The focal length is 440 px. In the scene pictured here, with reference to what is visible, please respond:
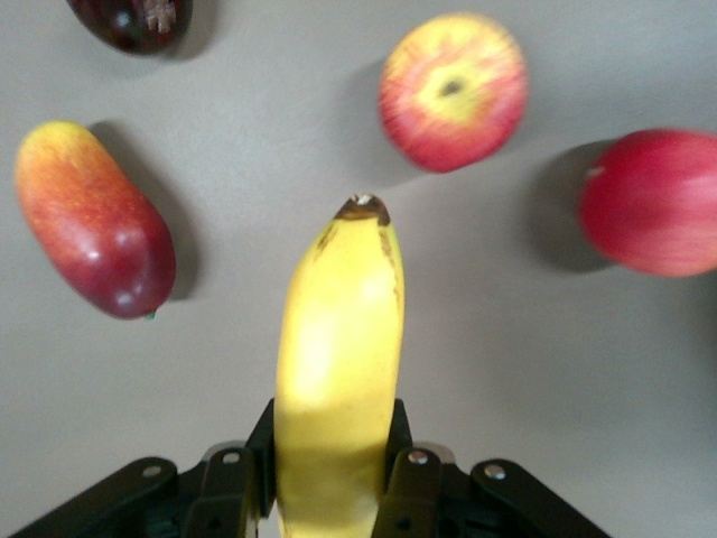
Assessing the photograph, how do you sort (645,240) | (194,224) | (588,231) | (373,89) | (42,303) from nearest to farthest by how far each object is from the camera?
(645,240)
(588,231)
(373,89)
(194,224)
(42,303)

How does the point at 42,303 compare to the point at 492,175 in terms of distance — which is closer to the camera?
the point at 492,175

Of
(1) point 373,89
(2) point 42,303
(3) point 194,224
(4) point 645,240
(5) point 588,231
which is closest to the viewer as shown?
(4) point 645,240

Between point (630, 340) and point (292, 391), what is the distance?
263mm

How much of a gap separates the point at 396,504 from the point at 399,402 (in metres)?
0.062

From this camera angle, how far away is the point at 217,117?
268mm

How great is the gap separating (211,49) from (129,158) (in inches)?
3.45

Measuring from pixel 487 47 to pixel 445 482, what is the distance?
0.178 m

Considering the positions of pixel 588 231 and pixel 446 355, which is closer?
pixel 588 231

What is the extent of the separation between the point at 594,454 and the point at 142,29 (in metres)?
0.398

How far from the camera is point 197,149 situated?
275 millimetres

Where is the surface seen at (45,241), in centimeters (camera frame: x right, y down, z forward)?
(-17.9, -1.8, 24.3)

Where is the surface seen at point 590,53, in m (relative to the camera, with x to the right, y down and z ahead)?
(0.130, -0.125, 0.244)

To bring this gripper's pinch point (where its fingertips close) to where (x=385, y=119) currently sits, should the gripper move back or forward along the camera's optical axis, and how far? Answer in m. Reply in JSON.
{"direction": "forward", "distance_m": 0.046}

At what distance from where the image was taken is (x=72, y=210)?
236 mm

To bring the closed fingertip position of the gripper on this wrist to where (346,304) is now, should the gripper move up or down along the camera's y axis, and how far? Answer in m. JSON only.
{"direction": "up", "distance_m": 0.054}

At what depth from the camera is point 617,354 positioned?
0.297 m

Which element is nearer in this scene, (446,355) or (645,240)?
(645,240)

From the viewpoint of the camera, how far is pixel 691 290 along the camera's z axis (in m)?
0.280

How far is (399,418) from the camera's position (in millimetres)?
142

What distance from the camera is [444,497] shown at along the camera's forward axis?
10.6 centimetres

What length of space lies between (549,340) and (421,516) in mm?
239

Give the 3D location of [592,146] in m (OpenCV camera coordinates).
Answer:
(0.138, -0.076, 0.258)

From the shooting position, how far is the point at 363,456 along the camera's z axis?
0.128 metres

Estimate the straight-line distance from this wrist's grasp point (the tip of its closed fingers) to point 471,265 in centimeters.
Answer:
16.1

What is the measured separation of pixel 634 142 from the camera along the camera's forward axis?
8.43 inches

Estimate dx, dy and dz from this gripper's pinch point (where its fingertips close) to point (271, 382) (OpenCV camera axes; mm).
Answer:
(-57, 19, 158)
